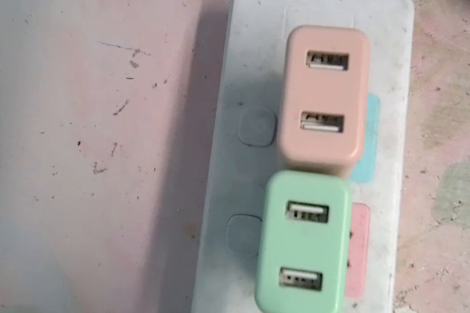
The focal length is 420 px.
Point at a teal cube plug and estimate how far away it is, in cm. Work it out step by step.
Position in the image: (307, 200)
Edge pixels: (260, 242), (347, 251)
Size in the image = sqrt((347 - 260)^2 + (251 - 242)^2) = 87 px
Physical size: about 2.6 cm
Distance = focal length * physical size / size in the image = 420 * 2.6 / 87 = 12.6 cm
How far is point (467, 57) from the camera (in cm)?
19.9
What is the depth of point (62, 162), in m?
0.209
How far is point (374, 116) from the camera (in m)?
0.167
